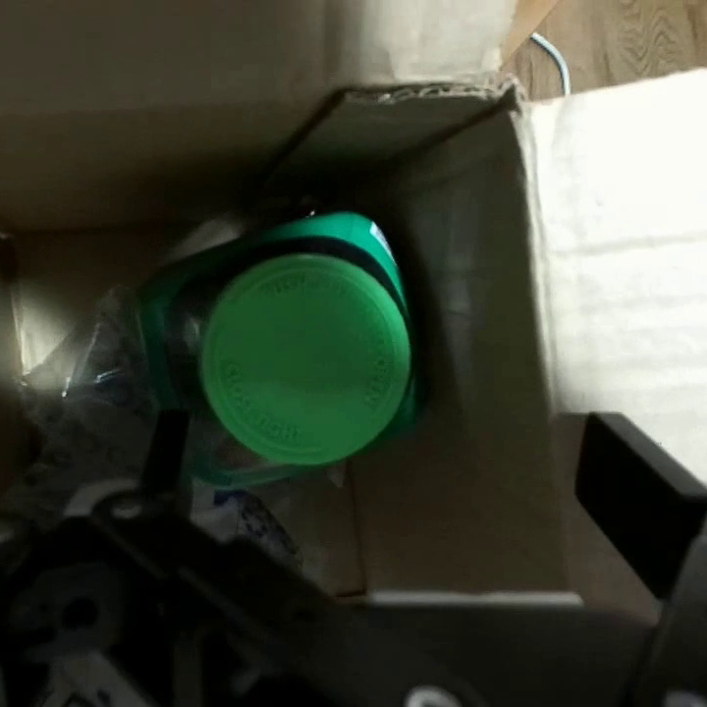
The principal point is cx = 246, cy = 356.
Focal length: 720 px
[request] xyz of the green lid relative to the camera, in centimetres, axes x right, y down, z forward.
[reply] 1.6, 0.2, 19.5
